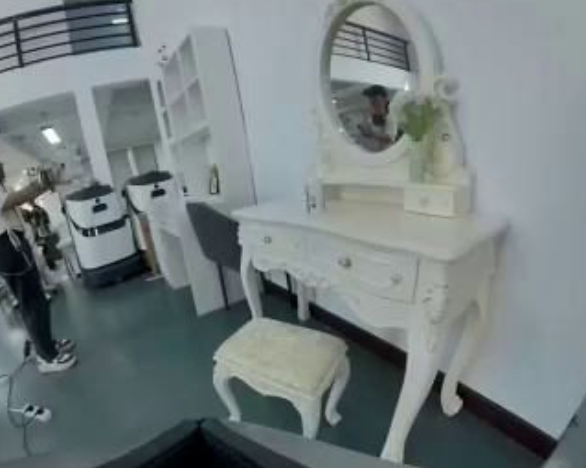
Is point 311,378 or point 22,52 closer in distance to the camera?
point 311,378

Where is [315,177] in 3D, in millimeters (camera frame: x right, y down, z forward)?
(77, -194, 979)

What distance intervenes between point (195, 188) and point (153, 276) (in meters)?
1.081

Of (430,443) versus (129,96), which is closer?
(430,443)

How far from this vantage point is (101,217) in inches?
94.30

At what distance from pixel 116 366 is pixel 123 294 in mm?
1139

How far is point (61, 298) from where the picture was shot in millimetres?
2256

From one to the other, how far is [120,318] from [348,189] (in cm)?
189.2

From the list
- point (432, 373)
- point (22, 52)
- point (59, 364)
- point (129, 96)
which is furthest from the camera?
point (129, 96)

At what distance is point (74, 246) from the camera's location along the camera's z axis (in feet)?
7.974

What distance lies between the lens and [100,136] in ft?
9.582

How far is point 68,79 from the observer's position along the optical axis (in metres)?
2.594

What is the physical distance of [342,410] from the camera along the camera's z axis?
1066mm

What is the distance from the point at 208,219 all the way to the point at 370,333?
1.036 metres

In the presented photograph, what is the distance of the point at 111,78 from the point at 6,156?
7.429 feet

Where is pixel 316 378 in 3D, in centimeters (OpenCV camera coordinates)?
(8.1, 39.3, 71.6)

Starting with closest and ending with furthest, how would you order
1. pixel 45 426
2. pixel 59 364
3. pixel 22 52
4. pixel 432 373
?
pixel 432 373, pixel 45 426, pixel 59 364, pixel 22 52

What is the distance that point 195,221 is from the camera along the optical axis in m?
1.564

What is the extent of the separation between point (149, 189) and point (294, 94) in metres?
1.992

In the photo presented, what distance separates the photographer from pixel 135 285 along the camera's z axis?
2442 millimetres

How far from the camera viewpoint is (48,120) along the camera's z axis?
124.69 inches

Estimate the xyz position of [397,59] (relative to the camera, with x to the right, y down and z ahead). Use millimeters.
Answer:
(404, -633, 983)

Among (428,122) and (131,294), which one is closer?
(428,122)
